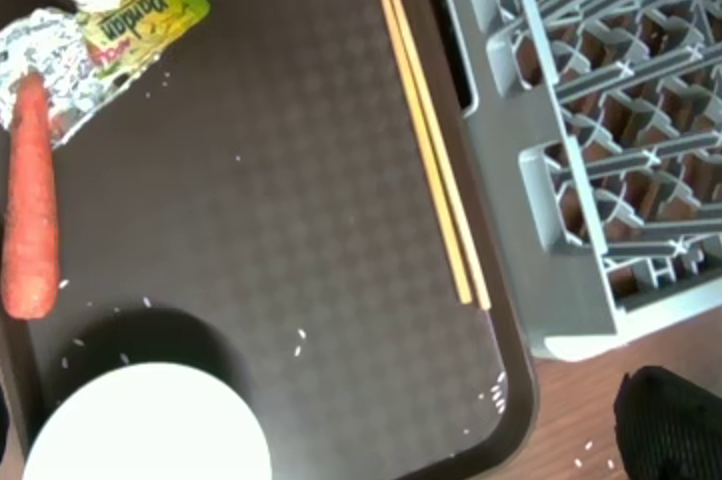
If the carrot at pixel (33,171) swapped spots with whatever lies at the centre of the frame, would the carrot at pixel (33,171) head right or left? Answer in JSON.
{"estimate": "right"}
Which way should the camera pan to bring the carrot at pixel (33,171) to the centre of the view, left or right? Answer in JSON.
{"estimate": "left"}
